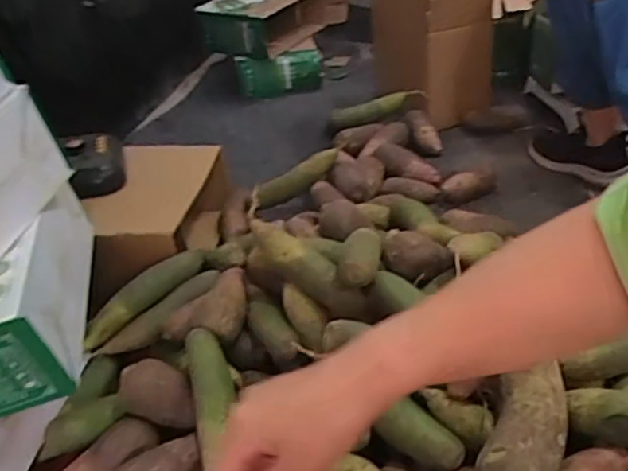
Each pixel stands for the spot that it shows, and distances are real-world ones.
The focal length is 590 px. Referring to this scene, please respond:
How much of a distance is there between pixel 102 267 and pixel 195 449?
1.289ft

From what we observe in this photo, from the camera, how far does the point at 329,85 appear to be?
2.065 m

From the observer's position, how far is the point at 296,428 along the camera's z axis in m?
0.344

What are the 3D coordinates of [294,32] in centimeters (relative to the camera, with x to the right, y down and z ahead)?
(-6.3, -67.3, 195.5)

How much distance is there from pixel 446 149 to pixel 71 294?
100.5cm

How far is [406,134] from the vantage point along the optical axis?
1521 mm

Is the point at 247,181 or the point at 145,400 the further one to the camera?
the point at 247,181

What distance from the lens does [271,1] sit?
1974 millimetres

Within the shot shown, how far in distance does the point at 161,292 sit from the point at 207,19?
1168 mm

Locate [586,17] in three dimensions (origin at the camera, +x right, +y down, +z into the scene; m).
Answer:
(0.510, -0.410, 1.107)

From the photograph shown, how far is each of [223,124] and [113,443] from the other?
45.41 inches

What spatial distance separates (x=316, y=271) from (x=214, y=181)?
1.756 ft

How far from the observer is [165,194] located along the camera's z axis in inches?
56.31

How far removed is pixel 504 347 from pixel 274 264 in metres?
0.583

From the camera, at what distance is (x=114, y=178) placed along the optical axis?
1.144 meters

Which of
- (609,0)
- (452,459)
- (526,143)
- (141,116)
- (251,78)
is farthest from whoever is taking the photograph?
(251,78)

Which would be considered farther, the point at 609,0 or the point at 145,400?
the point at 609,0

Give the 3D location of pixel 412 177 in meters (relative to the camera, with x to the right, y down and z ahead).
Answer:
(0.221, -0.129, 1.323)

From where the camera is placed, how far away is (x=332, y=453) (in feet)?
1.156

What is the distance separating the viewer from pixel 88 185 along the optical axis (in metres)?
1.141

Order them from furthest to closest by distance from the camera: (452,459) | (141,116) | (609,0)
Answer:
1. (141,116)
2. (609,0)
3. (452,459)

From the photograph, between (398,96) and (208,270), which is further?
(398,96)

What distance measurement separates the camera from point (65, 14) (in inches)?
54.34
